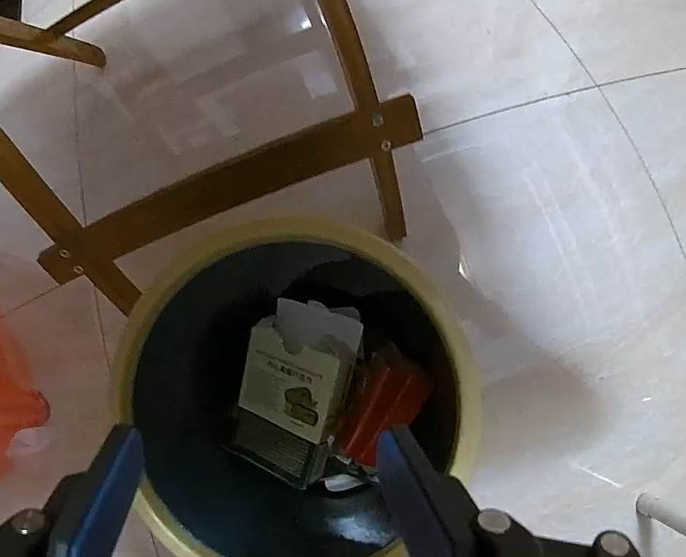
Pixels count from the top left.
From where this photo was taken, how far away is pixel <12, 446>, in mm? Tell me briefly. 525 mm or so.
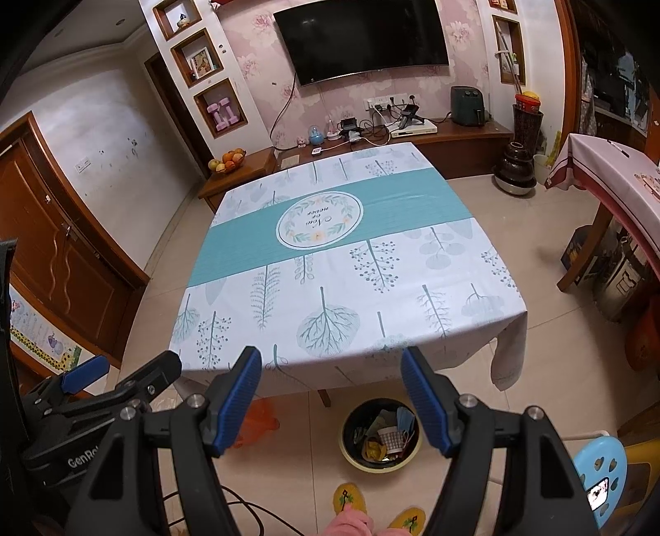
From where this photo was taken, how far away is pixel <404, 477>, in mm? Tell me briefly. 660 mm or so.
